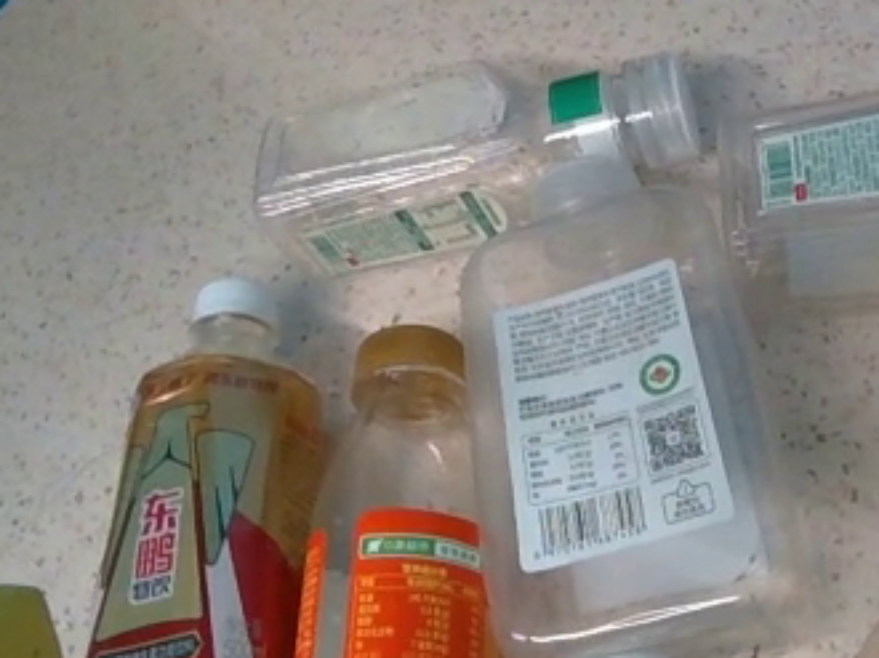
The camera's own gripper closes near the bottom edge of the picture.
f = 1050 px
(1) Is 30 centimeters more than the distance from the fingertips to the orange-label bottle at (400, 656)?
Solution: Yes.
